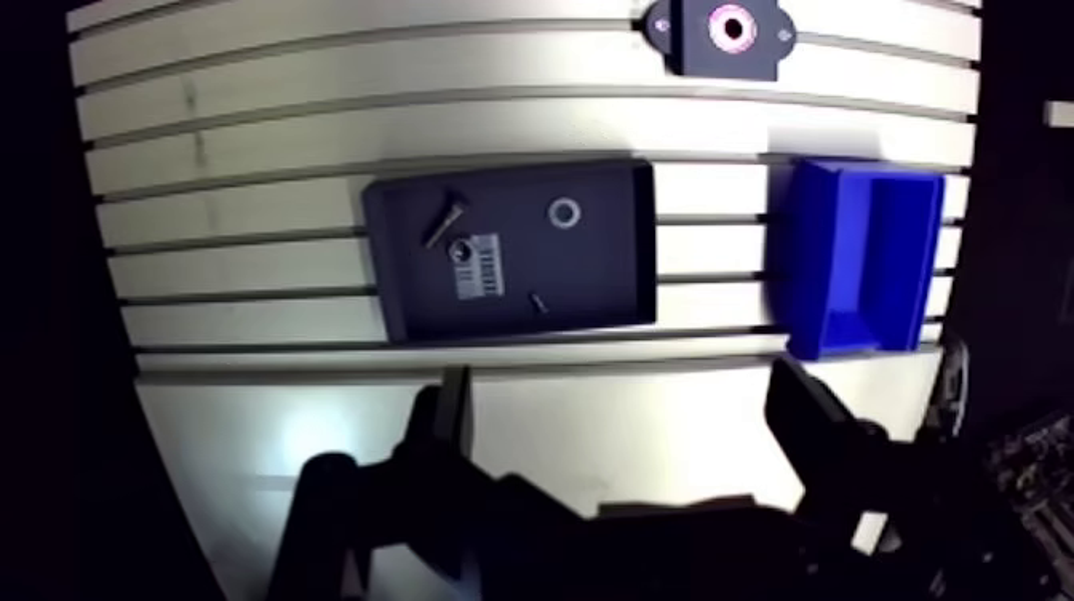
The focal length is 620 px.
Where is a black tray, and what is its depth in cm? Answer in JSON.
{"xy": [616, 280], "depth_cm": 47.8}
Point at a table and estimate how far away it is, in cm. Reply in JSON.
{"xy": [240, 119], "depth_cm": 43.3}
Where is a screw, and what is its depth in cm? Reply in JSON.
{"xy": [451, 218], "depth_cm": 44.2}
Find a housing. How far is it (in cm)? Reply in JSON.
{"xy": [705, 35], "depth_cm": 38.4}
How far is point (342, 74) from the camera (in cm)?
41.6
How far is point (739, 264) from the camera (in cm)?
47.9
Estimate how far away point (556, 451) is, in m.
0.54
